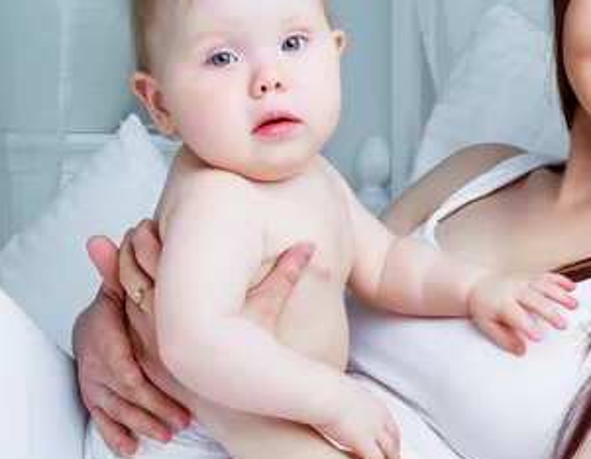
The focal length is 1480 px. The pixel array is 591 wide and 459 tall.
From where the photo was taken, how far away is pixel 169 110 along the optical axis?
4.29 feet

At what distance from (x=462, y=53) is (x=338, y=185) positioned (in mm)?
676

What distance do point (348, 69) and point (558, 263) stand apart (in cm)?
120

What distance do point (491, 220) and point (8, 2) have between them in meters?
0.93

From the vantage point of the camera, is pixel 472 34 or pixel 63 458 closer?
pixel 63 458

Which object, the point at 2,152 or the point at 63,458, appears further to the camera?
the point at 2,152

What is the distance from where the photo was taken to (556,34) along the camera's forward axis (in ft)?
5.41

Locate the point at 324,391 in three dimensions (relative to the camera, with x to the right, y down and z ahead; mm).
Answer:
(24, 130, 1185)

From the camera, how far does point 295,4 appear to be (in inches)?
50.0

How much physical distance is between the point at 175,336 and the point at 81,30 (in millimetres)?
1283

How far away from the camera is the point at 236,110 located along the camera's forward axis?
4.13 feet

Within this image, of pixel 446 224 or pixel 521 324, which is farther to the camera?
pixel 446 224

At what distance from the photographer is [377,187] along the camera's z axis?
2422 millimetres

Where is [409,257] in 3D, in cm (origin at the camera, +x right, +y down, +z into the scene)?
(11, 3, 145)

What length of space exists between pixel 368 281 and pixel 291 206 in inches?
7.1

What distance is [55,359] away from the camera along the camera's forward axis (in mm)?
1441

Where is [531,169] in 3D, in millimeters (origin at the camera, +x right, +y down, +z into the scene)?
(270, -69, 1685)

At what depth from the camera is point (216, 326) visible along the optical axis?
119 centimetres

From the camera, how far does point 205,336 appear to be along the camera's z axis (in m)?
1.18

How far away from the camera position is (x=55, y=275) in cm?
192

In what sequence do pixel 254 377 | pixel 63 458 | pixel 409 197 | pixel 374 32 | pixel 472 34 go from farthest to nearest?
pixel 374 32 > pixel 472 34 > pixel 409 197 > pixel 63 458 > pixel 254 377

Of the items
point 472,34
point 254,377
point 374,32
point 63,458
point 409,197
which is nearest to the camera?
point 254,377

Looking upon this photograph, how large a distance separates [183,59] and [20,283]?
74 cm
